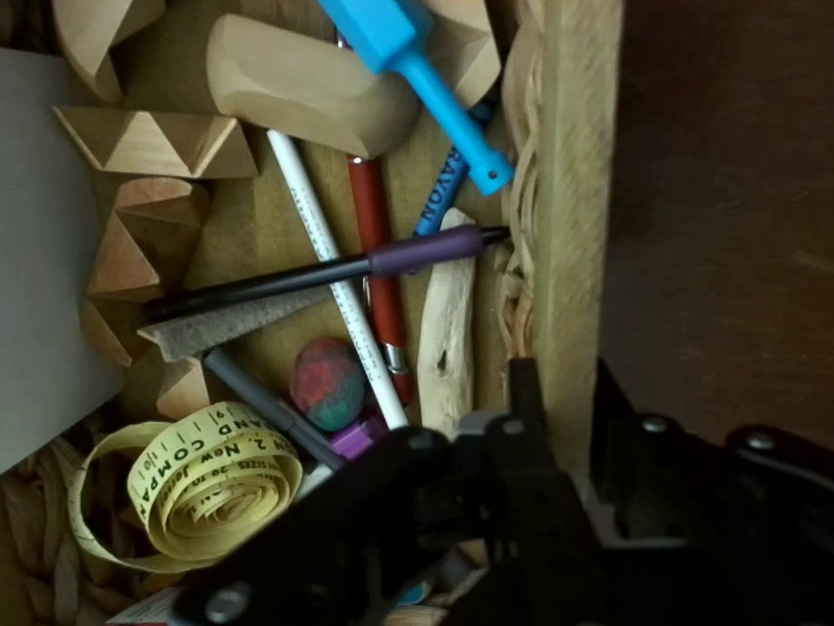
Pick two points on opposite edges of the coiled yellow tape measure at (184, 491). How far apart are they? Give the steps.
Real size ≈ 7.8 cm
Edge pixels: (71, 521), (299, 462)
Apparent size = √((299 - 71)² + (521 - 462)²) = 236 px
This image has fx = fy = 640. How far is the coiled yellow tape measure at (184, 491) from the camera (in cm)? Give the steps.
Depth = focal length × real size / apparent size = 640 × 7.8 / 236 = 21.2 cm
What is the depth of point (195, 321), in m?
0.22
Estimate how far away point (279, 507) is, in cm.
22.1
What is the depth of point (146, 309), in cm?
21.7
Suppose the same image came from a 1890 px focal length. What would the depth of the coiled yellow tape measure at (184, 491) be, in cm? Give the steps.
Depth = focal length × real size / apparent size = 1890 × 7.8 / 236 = 62.5 cm
